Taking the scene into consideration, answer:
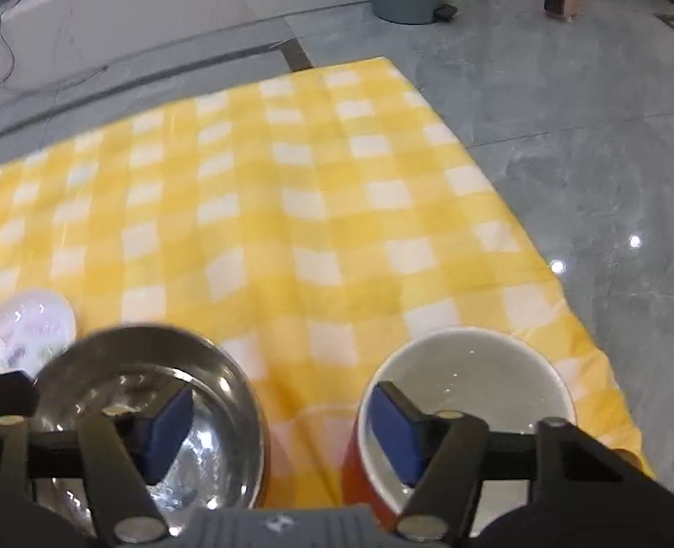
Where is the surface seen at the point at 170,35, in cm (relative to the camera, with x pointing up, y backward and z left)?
(77.4, -135.5, 51.8)

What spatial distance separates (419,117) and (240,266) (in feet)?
0.689

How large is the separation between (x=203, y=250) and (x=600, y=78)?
1.295 meters

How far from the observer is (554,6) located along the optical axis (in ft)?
4.342

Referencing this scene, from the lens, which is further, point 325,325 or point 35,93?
point 35,93

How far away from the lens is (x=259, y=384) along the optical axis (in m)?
0.264

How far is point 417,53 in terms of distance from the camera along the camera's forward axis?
122.0cm

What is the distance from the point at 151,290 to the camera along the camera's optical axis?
307 millimetres

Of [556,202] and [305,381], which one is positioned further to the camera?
[556,202]

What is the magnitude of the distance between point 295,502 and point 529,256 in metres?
0.209

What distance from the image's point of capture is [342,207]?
0.340 metres

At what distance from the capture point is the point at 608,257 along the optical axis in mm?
788

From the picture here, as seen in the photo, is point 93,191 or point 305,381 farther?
point 93,191

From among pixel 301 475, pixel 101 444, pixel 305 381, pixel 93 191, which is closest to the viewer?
pixel 101 444

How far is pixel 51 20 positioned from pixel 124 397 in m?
1.522

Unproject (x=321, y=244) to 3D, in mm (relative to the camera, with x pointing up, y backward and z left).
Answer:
(20, -320, 10)

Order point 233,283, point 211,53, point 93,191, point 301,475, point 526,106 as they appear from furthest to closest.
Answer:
point 211,53
point 526,106
point 93,191
point 233,283
point 301,475

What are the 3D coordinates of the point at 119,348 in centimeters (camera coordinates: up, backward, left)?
(-3.0, -17.9, 8.7)

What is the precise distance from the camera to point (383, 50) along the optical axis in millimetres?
1238

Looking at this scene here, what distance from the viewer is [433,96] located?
1093mm

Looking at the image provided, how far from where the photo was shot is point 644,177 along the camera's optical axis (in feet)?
2.966

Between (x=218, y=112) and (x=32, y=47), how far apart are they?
50.96 inches

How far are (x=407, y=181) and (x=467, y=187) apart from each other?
0.045 metres
